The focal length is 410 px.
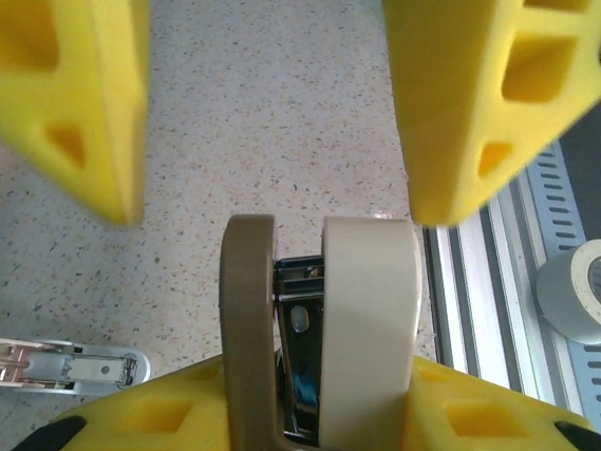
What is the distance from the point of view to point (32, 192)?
0.282 m

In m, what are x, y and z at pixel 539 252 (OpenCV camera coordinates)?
(0.186, 0.021, 0.312)

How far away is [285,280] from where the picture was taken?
0.234ft

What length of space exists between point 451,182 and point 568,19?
1.08 inches

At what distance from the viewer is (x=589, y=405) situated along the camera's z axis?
0.271m

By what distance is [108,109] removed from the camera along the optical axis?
5.3 centimetres

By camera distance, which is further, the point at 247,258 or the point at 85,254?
the point at 85,254

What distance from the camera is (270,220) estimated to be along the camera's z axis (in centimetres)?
7.3

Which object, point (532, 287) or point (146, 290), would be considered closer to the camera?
point (146, 290)

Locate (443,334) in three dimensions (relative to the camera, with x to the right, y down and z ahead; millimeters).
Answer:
(98, 75, 278)

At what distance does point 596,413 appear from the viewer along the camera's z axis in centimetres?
26.8

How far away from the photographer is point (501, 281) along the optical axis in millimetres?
299

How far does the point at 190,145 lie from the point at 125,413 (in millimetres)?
267

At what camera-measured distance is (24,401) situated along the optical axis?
9.18 inches

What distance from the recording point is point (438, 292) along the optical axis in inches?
11.44

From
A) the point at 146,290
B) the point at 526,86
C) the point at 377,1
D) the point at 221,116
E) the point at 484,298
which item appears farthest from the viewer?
the point at 377,1

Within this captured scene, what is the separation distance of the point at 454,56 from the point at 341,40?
0.343 m

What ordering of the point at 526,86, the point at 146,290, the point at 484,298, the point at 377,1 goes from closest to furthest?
the point at 526,86, the point at 146,290, the point at 484,298, the point at 377,1

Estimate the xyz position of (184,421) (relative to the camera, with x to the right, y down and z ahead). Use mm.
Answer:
(-18, 30, 63)

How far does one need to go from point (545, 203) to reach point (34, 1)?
1.206ft

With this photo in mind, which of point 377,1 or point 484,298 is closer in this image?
point 484,298

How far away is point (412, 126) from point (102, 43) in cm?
5.5

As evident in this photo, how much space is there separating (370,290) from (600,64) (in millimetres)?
49
